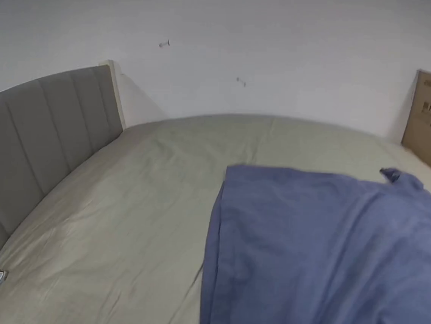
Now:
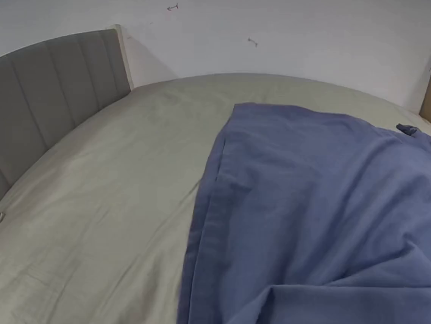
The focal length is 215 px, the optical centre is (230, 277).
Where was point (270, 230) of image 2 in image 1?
out of view
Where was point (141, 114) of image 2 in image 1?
[137, 169]
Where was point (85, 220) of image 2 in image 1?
[98, 304]
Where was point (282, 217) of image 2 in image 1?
[274, 311]
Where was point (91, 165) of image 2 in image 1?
[93, 233]
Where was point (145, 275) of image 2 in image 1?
out of view
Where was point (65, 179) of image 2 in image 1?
[68, 245]
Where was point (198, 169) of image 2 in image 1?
[198, 254]
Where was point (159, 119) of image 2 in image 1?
[155, 180]
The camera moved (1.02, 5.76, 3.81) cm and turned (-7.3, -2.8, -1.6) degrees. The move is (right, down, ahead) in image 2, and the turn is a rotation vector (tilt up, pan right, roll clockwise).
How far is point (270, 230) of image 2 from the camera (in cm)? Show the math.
In image 1: out of view, so can't triangulate
Depth ≈ 16.4 cm
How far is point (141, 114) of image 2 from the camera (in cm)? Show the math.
In image 1: (137, 169)
Lens distortion: too large to triangulate
Depth ≈ 37.3 cm
